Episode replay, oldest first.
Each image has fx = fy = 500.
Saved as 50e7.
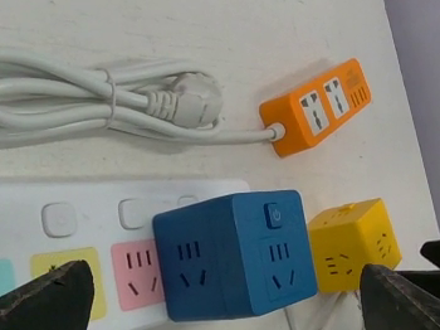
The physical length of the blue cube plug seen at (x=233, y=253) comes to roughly 0.082 m.
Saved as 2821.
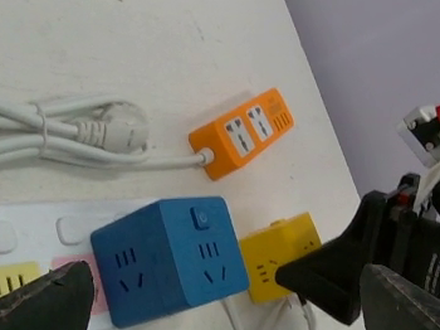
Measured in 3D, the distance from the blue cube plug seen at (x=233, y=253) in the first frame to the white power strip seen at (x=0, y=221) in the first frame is 0.101 m.
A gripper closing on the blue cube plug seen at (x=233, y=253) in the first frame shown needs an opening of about 0.057 m.
